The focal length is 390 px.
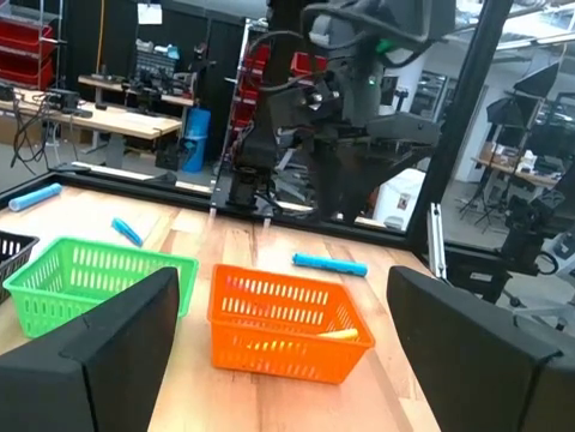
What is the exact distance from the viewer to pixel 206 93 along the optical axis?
371.1 cm

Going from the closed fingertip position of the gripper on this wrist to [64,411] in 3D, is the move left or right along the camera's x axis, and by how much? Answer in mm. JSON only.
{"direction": "left", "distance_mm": 30}

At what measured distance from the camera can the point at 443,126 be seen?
2.468ft

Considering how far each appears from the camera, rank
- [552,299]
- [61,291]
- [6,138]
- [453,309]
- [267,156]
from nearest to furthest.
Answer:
[453,309]
[61,291]
[267,156]
[552,299]
[6,138]

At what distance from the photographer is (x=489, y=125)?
416.7cm

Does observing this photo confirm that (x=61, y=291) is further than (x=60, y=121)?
No

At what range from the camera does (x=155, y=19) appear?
356.2 centimetres

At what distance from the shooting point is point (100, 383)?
2.34 inches

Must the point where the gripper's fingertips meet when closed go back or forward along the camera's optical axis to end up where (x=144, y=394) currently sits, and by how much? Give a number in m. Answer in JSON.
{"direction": "back", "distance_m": 0.032}

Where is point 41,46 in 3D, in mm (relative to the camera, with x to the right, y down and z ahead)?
(-2242, -1545, 3323)

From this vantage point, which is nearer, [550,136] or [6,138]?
[6,138]

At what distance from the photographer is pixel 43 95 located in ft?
6.081

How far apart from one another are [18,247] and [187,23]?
3.808 meters

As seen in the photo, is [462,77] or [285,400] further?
[462,77]

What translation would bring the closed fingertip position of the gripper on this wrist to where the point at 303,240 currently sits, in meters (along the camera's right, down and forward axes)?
(0.028, 0.026, 0.623)

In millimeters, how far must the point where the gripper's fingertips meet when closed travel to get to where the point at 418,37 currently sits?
285

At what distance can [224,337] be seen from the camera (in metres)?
0.335

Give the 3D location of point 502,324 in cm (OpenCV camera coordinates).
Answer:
(3.9, 2.0, 7.3)

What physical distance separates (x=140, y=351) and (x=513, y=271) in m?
0.924

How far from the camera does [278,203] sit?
2.706 ft

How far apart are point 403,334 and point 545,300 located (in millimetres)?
3029

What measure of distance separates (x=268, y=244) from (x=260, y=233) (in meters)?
0.049

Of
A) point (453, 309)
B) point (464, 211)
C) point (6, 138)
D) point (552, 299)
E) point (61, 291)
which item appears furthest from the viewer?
point (464, 211)

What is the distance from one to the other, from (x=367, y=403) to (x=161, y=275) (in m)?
0.329

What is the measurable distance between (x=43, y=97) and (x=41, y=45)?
81.61 inches

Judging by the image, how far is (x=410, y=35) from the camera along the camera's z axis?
319 mm

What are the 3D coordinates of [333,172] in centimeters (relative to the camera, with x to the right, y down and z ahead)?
(4.8, -4.6, 42.0)
